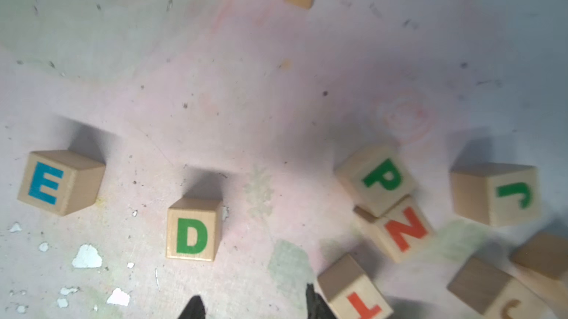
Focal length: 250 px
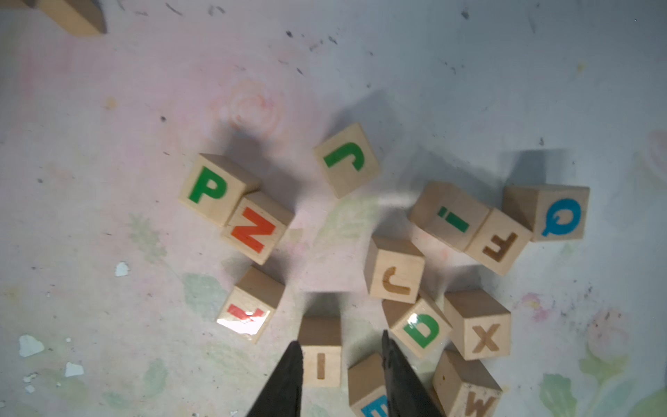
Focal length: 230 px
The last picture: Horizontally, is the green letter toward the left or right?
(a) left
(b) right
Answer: (a)
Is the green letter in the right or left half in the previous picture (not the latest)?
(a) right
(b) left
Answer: (b)
